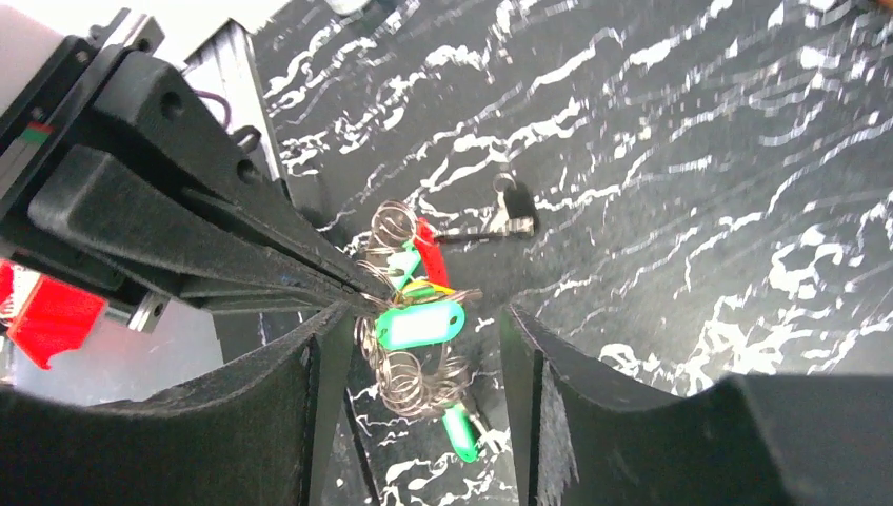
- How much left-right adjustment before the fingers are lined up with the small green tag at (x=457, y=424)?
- right: 15mm
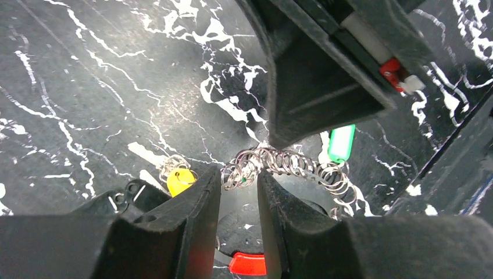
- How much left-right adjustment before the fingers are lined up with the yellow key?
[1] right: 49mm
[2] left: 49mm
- [2]
